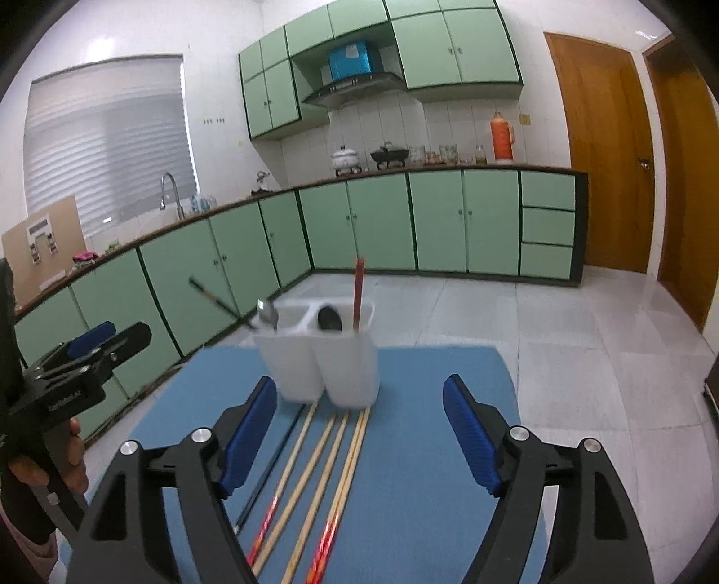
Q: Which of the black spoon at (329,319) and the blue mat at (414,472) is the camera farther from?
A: the black spoon
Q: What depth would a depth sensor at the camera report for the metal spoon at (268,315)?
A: about 1.2 ft
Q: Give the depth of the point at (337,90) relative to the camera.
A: about 5.3 ft
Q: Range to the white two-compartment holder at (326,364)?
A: about 1.0 ft
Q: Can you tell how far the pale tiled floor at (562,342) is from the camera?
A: about 3.5 ft
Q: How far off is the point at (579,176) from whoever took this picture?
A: about 3.7 ft
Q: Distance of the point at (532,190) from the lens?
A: about 4.3 ft
